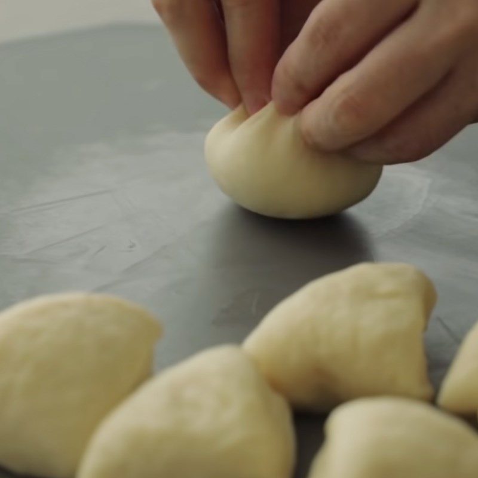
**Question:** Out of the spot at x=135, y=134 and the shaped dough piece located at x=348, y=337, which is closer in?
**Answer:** shaped dough piece located at x=348, y=337

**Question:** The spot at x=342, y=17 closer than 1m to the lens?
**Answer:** Yes.

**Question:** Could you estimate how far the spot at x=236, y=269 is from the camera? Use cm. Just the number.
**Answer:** 54.7

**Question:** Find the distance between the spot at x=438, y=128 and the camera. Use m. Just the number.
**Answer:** 0.549

